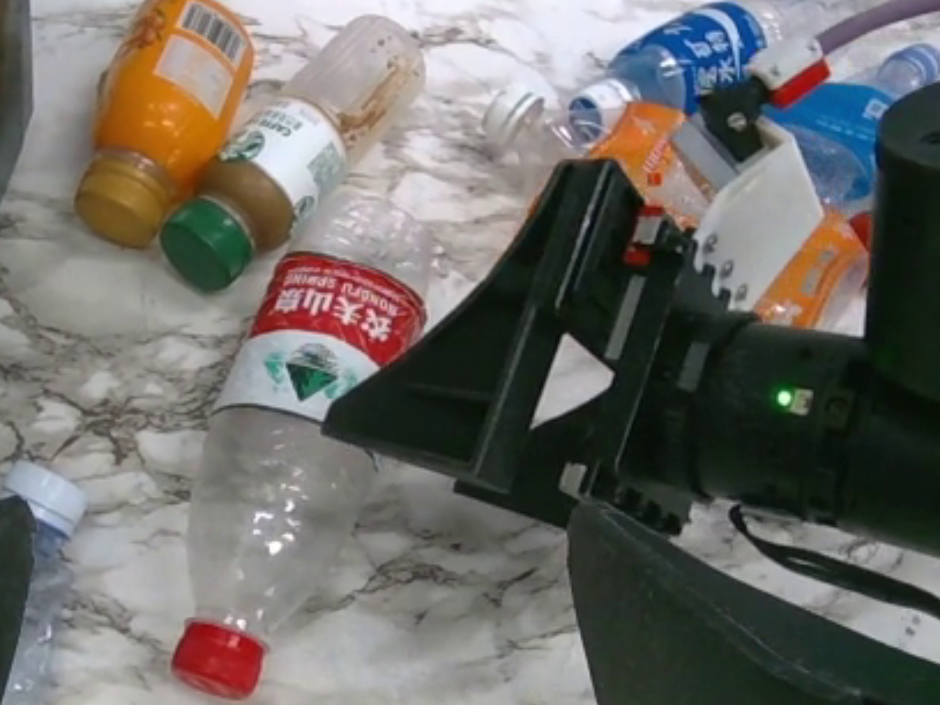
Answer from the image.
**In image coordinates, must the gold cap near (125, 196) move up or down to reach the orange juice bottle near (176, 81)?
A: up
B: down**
A

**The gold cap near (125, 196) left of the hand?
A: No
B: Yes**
B

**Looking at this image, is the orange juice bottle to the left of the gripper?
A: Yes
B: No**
A

